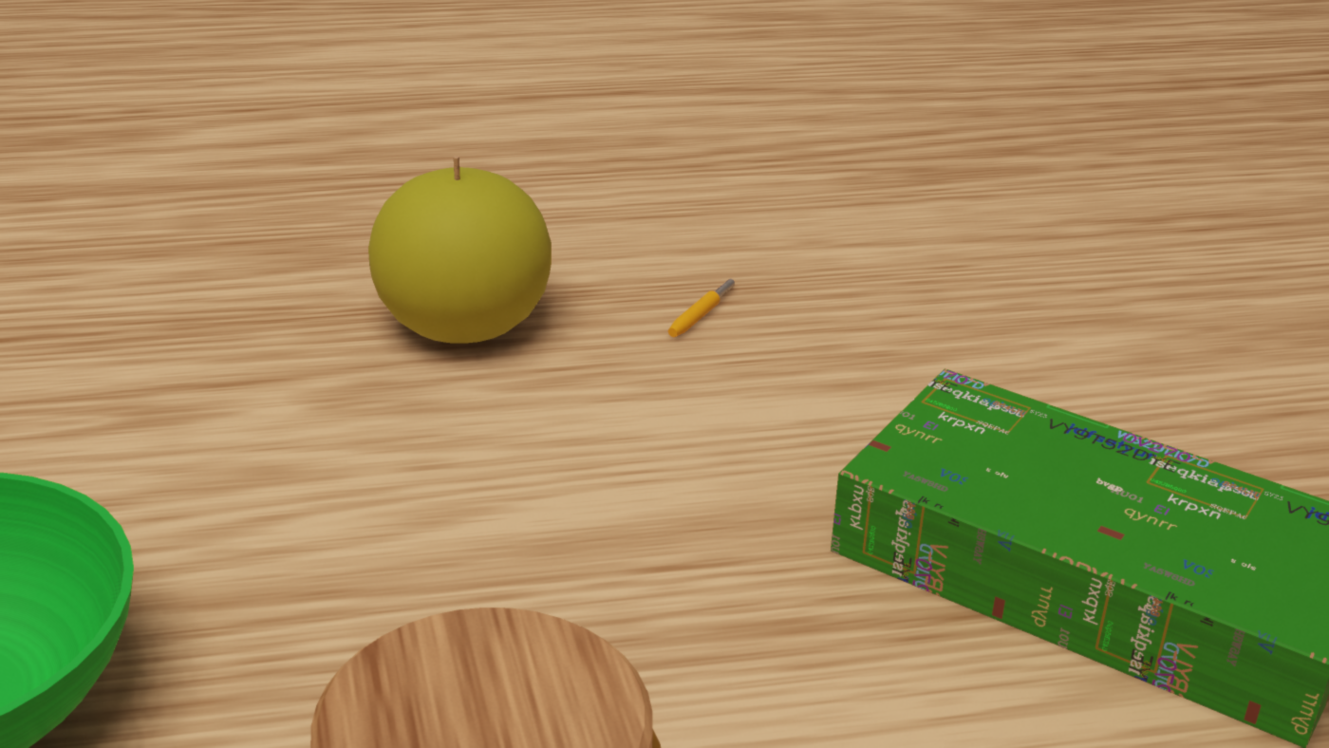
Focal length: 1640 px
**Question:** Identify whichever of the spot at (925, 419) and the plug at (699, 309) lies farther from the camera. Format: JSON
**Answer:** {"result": "plug at (699, 309)"}

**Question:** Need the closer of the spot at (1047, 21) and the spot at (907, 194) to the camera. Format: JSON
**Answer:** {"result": "spot at (907, 194)"}

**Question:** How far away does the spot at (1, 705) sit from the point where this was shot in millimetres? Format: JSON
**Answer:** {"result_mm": 520}

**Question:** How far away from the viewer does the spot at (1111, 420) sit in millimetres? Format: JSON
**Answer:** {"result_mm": 684}

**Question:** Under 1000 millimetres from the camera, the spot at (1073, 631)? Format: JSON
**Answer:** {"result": true}

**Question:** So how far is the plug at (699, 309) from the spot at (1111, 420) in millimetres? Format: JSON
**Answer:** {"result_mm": 186}

